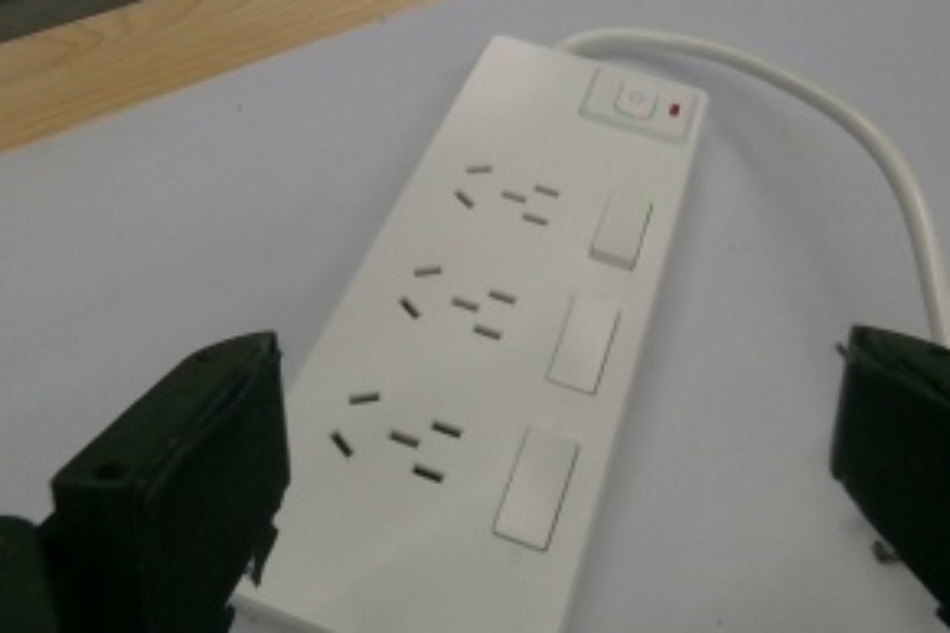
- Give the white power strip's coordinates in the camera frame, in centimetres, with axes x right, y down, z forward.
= -0.7, 1.9, 18.7
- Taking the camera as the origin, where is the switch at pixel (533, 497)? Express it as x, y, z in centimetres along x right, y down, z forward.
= 1.2, 4.2, 17.4
